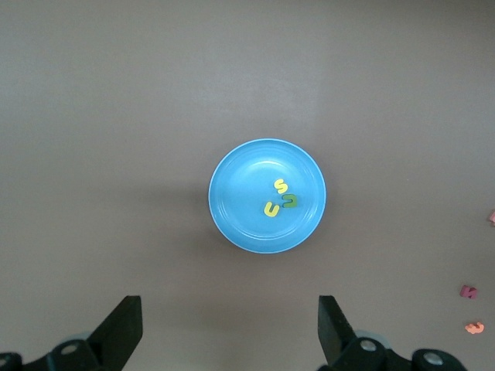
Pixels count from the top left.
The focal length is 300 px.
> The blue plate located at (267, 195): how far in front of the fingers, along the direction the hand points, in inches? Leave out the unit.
14
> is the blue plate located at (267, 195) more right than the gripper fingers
yes
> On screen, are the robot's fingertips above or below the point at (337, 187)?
below
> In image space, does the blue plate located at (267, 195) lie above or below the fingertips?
above
